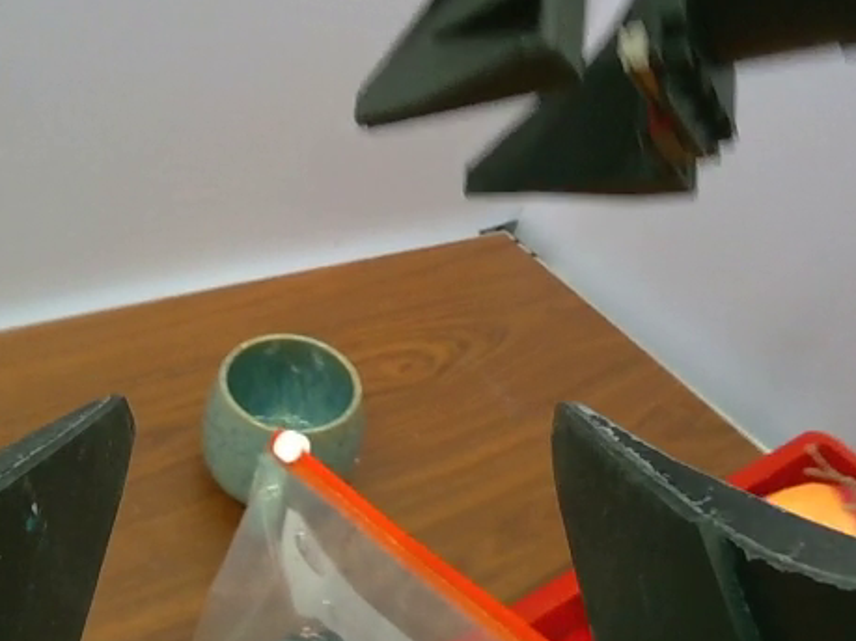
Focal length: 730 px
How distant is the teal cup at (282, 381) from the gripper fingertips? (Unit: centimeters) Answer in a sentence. The teal cup at (282, 381) sits 38.8 cm from the gripper's fingertips.
